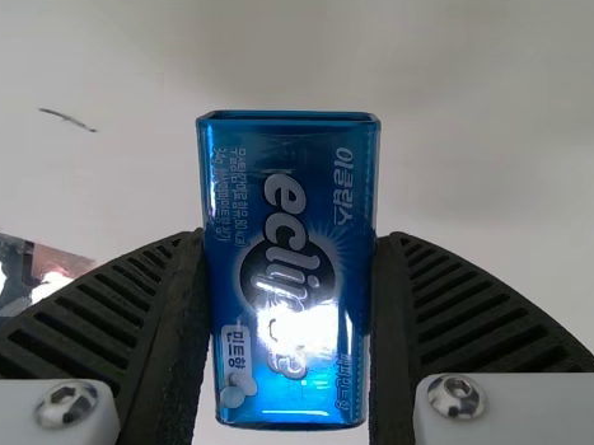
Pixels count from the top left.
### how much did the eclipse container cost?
i can't tell the price from the photo.

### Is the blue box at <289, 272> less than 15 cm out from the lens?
yes

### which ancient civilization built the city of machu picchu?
machu picchu was built by the inca in the 15th century.

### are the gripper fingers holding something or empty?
holding something

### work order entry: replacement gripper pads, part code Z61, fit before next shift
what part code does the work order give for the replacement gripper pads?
the work order gives the part code as Z61.

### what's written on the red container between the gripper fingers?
it's blue, not red, and it says eclipse

